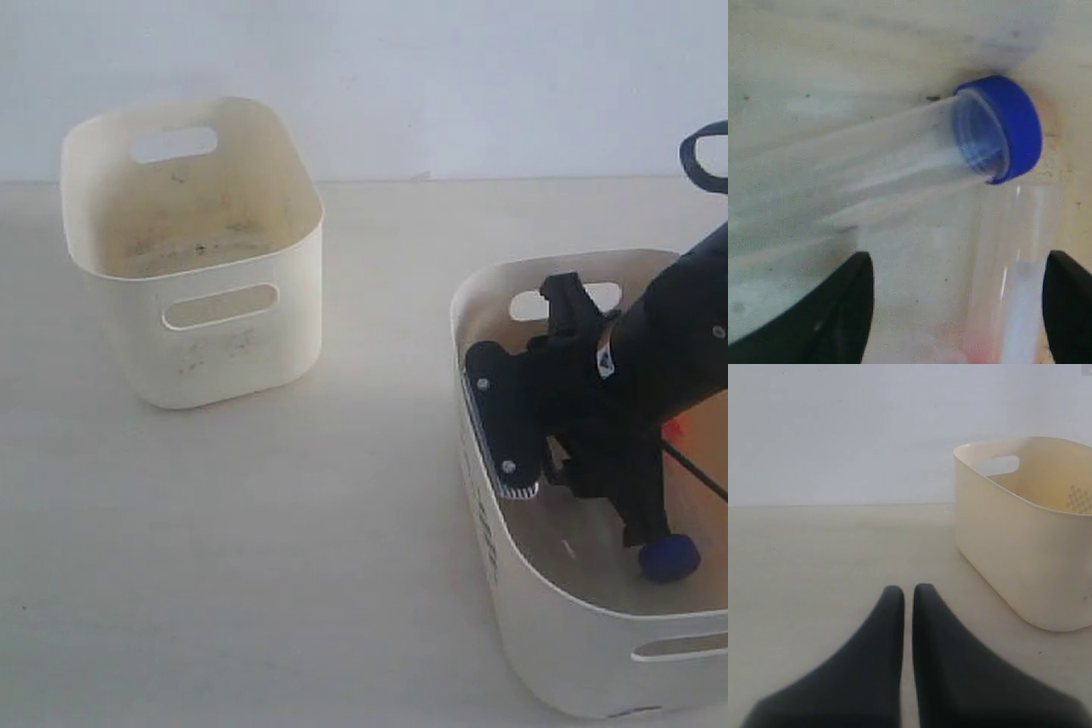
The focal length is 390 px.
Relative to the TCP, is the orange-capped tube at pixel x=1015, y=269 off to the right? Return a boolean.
True
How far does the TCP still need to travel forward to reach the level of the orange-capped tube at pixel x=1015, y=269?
41 mm.
